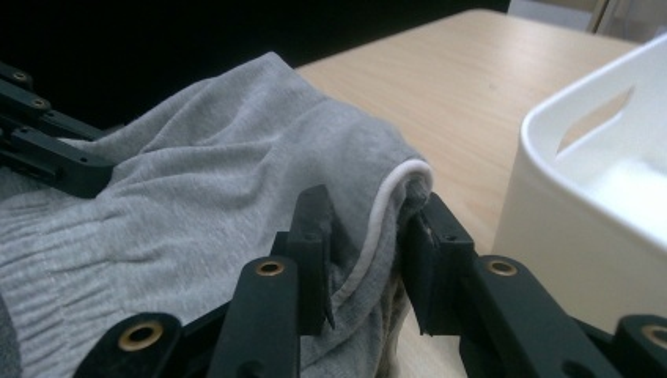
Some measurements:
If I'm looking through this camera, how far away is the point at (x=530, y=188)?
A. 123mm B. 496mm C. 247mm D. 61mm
A
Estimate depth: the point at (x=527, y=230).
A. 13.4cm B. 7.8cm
A
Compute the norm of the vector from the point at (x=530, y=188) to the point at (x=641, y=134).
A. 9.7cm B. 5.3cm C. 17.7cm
C
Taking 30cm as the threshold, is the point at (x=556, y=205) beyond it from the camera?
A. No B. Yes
A
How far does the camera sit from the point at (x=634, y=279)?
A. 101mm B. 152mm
A
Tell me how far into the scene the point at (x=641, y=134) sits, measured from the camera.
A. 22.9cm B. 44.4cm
A
